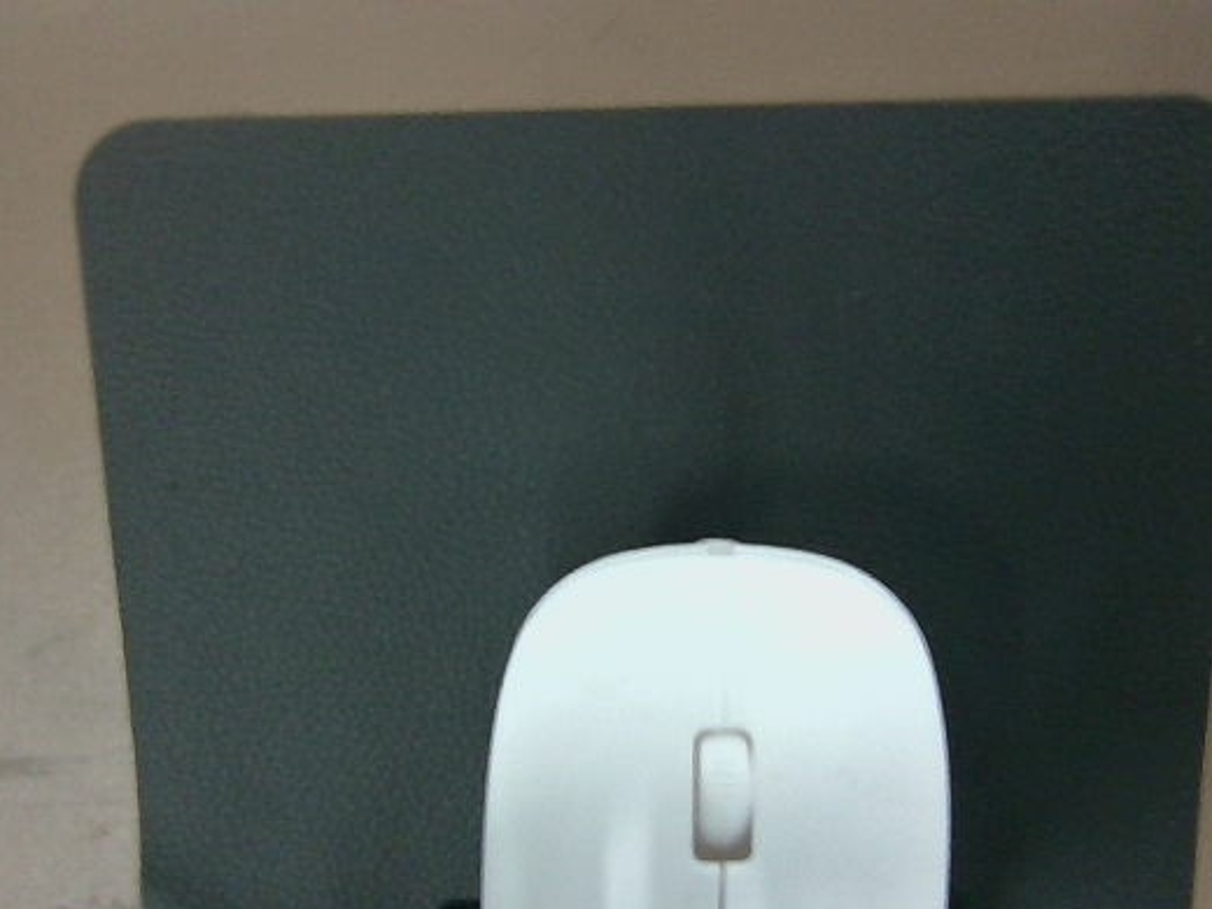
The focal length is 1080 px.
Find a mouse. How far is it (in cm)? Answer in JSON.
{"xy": [716, 844], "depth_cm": 13.7}
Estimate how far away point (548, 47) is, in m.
0.149
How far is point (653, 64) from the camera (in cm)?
14.9
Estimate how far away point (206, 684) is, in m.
0.167
